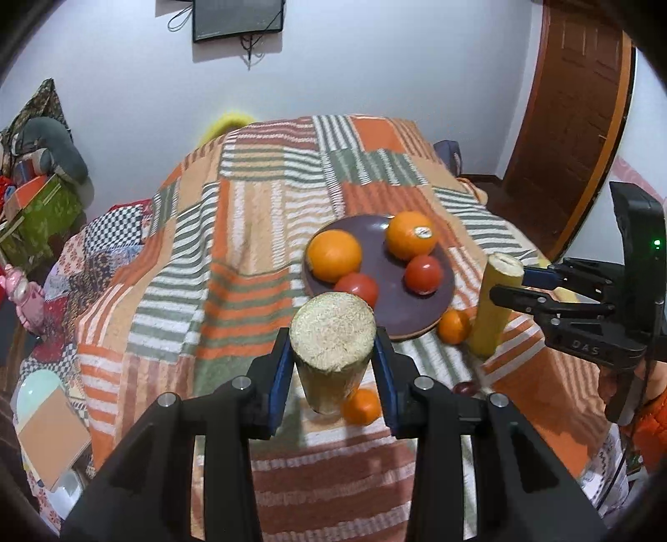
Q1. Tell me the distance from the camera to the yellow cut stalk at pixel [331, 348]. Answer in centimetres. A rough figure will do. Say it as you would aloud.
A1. nine centimetres

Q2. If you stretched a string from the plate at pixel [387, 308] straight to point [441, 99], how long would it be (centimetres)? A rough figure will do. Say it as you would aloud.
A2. one hundred fifty-nine centimetres

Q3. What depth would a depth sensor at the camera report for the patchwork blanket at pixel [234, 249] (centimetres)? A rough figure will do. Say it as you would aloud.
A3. thirty-one centimetres

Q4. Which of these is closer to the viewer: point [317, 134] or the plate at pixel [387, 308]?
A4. the plate at pixel [387, 308]

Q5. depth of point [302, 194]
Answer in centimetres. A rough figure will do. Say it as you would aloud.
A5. forty-three centimetres

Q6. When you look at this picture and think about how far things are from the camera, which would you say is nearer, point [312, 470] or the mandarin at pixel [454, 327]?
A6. point [312, 470]

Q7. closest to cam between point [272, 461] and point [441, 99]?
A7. point [272, 461]

